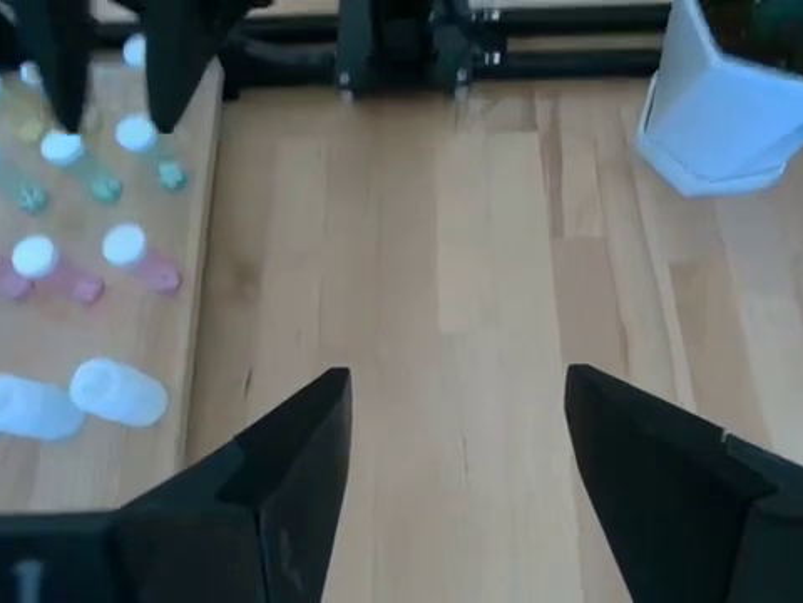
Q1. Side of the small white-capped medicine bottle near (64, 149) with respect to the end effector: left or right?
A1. left

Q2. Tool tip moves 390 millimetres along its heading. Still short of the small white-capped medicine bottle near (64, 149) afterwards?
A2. no

